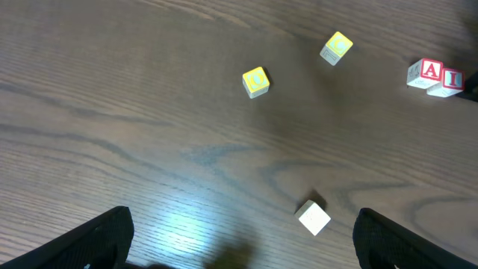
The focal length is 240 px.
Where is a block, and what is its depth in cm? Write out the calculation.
Position in the image: (311, 215)
Opposite edges: (304, 225), (321, 208)
Size in the image = √((321 - 304)² + (225 - 208)²) = 24 px
True size ≈ 3.1 cm
Depth = focal length × true size / size in the image = 240 × 3.1 / 24 = 31.0 cm
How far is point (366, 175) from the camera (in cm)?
34.6
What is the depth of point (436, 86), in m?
0.343
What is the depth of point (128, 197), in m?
0.343
